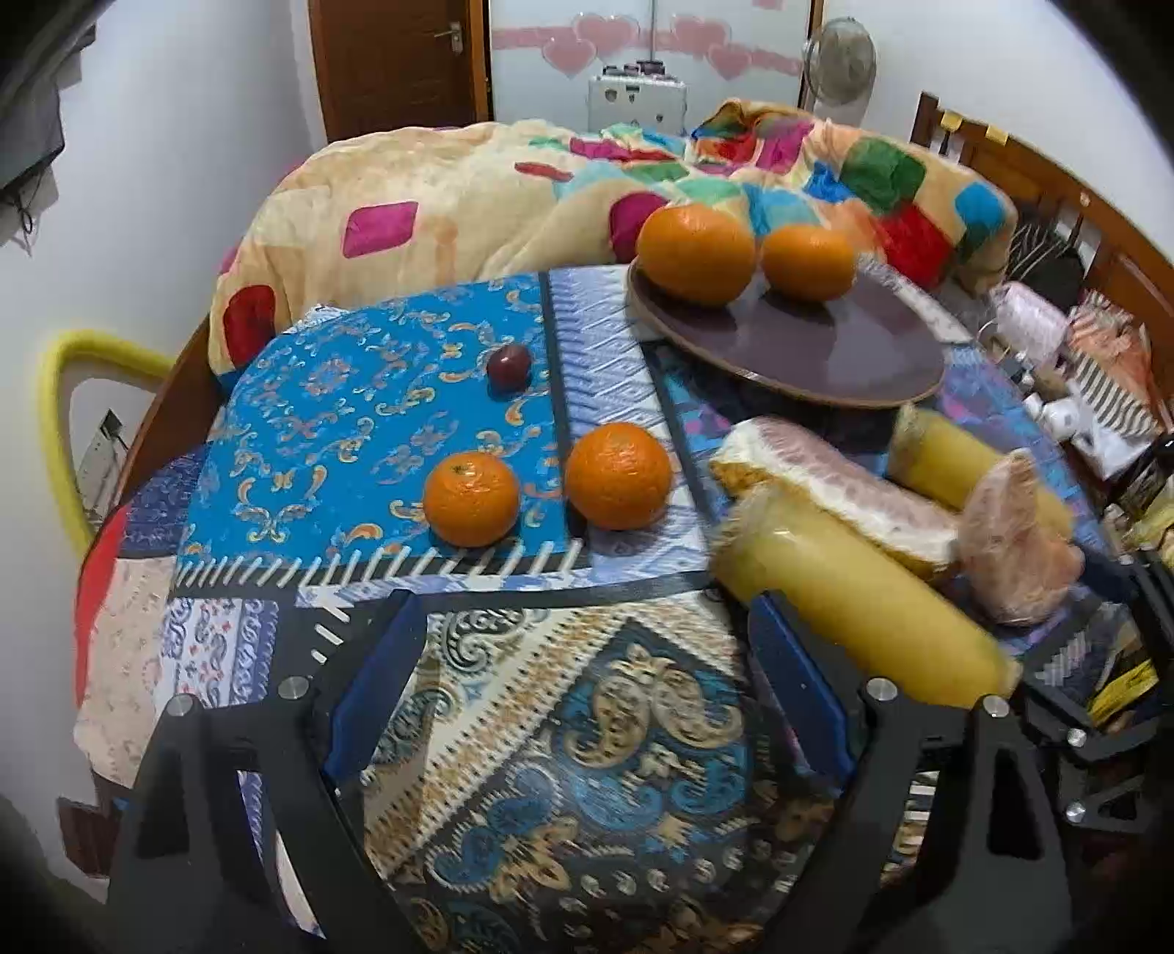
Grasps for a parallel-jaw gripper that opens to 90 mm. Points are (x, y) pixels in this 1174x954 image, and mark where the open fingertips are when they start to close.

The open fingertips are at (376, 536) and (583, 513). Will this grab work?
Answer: No

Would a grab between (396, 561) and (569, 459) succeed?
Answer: No

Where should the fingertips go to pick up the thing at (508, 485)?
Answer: [[474, 436], [480, 607]]

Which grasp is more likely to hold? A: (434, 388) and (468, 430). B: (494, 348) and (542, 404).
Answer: B

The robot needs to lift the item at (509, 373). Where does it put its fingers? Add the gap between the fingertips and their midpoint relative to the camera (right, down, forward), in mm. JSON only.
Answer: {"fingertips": [[451, 371], [577, 379]], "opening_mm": 63, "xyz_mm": [-36, -46, 207]}

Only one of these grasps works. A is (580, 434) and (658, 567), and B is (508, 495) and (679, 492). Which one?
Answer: A

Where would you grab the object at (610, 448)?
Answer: [[572, 583], [649, 420]]

